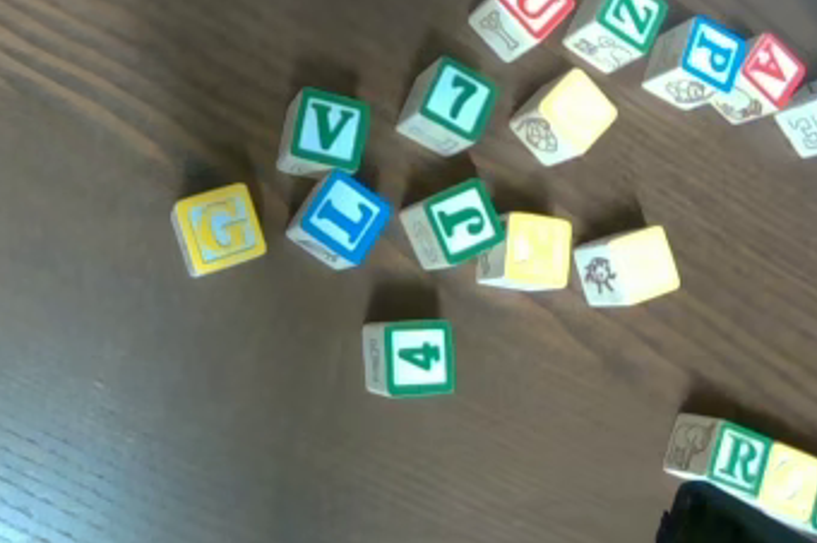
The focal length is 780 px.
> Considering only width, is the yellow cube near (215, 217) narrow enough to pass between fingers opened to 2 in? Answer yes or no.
Yes.
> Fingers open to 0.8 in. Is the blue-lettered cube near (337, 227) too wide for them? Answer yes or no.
Yes.
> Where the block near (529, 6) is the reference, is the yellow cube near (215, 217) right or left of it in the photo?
Left.
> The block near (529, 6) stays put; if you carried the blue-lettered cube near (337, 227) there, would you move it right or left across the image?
Right.
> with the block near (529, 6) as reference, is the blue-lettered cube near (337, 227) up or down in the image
Down.
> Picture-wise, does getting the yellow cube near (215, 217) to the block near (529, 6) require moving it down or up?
Up.
